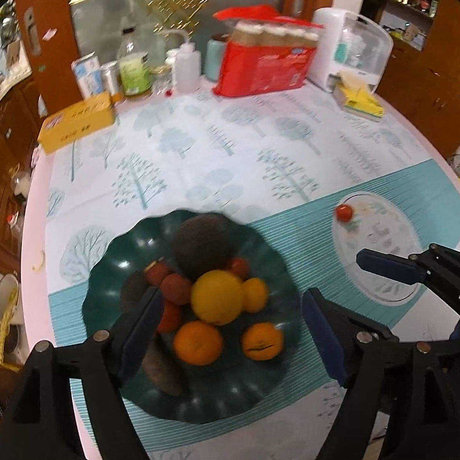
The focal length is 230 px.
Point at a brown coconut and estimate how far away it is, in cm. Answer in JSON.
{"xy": [201, 245], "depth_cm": 22.0}
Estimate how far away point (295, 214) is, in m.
0.31
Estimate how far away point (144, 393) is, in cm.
17.1
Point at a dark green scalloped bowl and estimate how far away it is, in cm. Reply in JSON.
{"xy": [115, 263], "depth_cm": 23.8}
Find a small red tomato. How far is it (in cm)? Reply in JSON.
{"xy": [344, 212], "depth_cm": 29.8}
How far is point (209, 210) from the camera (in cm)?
30.5
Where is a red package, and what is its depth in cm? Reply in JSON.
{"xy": [265, 65], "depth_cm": 40.0}
